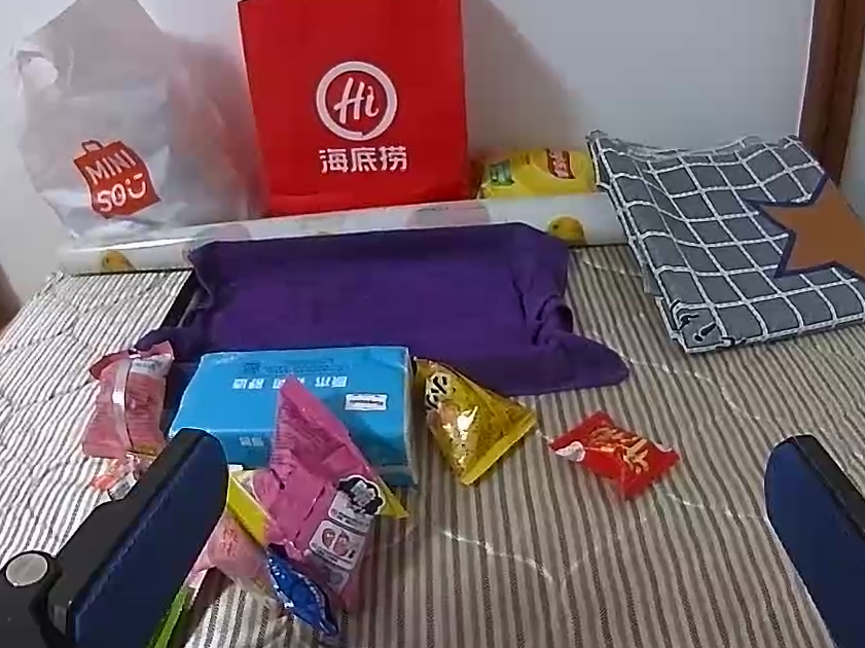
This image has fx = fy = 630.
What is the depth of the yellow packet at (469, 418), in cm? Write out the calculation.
Real size ≈ 8.7 cm
Endpoints: (417, 361), (505, 457)
Size in pixels = √((505 − 417)² + (457 − 361)²) = 130 px
Depth = focal length × real size / size in pixels = 630 × 8.7 / 130 = 42.2 cm
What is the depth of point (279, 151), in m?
0.65
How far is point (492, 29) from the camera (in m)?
0.70
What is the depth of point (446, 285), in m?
0.59
